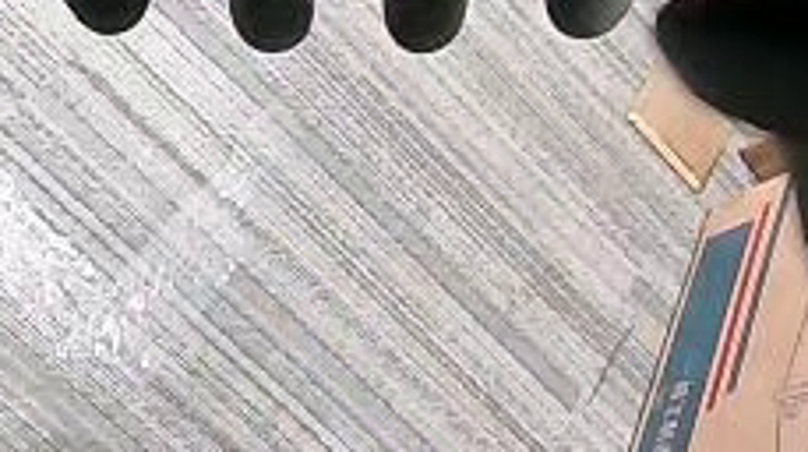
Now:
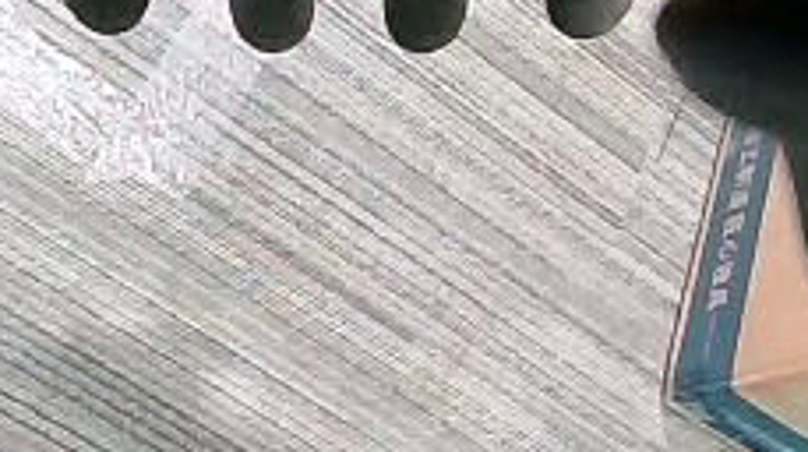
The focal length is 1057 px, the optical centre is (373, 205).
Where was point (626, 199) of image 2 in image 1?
[556, 436]
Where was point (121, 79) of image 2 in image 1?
[104, 262]
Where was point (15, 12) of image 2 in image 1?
[17, 188]
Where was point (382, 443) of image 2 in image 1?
out of view
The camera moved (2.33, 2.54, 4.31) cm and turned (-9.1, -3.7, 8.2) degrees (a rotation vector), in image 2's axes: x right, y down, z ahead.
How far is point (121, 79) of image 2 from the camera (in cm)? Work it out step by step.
Same point in image 1: (104, 262)
Lens distortion: small
With the camera's turn undone = (104, 262) rotated by (9.1, 3.7, -8.2) degrees = (174, 127)
Parallax in x = 174 - 121 = 53 px
Pixels from centre = 174 - 373 = -199 px
Depth = (focal length · move right - pixels from centre · move ahead) / parallax = (1057 · 2.33 - (-199) · 4.31) / 53 = (2462.81 - (-857.69)) / 53 = 3320.5 / 53 = 62.7 cm
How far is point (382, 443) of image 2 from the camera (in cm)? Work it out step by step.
Same point in image 1: out of view, so can't triangulate
Depth ≈ 63.5 cm
